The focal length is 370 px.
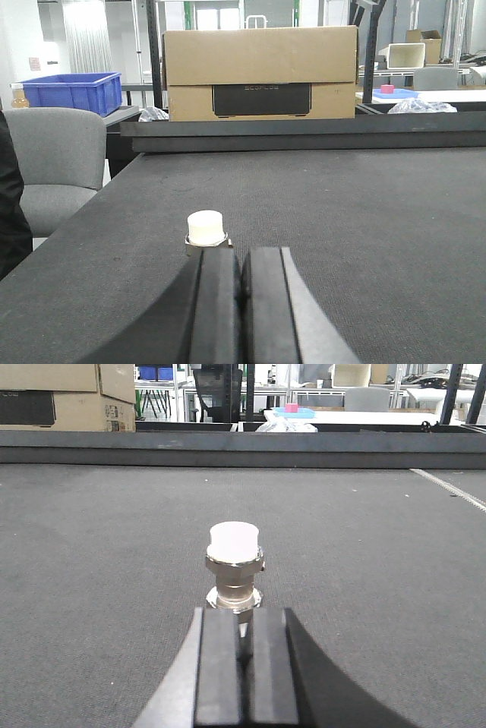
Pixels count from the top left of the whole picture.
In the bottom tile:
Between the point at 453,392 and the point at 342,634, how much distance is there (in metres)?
1.84

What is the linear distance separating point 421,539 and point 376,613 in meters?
0.21

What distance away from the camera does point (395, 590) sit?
1.351ft

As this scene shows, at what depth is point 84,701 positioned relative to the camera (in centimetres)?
27.8

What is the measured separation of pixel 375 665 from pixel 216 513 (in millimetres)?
375

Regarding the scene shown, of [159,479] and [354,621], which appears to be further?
[159,479]

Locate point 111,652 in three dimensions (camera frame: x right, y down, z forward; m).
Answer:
(-0.112, 0.102, 0.323)

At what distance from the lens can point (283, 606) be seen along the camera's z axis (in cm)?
39.0

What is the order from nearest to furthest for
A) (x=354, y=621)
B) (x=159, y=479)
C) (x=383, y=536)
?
(x=354, y=621) < (x=383, y=536) < (x=159, y=479)

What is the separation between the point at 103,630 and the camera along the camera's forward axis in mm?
349

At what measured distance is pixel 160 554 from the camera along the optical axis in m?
0.49

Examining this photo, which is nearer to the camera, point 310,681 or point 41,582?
point 310,681

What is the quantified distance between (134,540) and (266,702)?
0.48m

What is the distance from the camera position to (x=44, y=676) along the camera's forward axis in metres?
0.30

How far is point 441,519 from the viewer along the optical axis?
60.1cm

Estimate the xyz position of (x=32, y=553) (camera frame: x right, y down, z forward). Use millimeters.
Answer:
(-271, 25, 490)

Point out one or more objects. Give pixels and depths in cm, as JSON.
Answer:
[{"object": "valve", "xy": [234, 563], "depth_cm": 28.6}]

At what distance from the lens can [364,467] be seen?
2.970 ft
